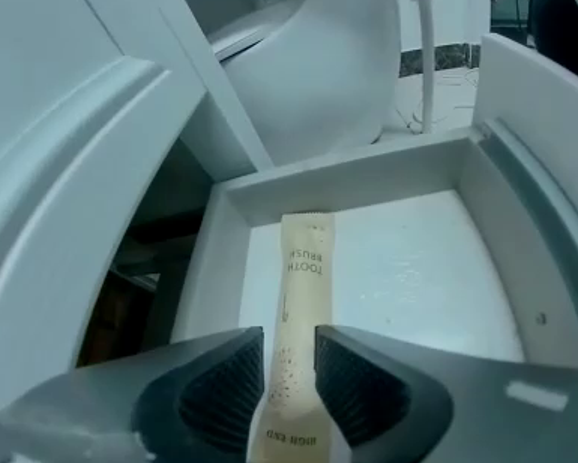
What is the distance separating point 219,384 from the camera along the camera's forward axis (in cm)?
7.1

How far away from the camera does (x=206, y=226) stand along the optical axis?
0.17 m

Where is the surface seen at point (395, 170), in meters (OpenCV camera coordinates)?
(0.087, -0.048, 0.172)

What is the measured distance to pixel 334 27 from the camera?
0.36m

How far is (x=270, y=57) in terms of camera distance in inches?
15.06

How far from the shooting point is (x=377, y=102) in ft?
1.69

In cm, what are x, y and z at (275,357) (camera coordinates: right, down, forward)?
(-0.9, 8.9, 15.2)

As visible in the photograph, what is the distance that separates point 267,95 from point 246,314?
0.45 meters

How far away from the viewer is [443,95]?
25.19 inches

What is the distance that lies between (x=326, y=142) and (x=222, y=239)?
47.9 centimetres

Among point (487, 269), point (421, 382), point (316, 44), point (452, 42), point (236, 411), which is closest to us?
point (421, 382)

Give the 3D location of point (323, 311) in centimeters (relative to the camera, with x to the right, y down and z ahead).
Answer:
(2.5, 5.8, 16.0)

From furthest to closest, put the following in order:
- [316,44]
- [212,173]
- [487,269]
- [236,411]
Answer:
[316,44], [212,173], [487,269], [236,411]

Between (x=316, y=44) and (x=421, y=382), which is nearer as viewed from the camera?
(x=421, y=382)

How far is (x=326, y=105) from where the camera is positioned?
485mm

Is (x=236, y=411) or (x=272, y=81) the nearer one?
(x=236, y=411)

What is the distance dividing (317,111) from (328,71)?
9.7 centimetres

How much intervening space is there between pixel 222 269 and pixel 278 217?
73mm

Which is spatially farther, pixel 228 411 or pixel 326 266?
pixel 326 266

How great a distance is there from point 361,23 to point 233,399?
0.61 metres

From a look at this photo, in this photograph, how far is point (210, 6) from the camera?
1.958 ft

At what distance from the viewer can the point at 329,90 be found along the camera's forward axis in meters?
0.46

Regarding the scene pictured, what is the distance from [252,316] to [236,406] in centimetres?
9.4
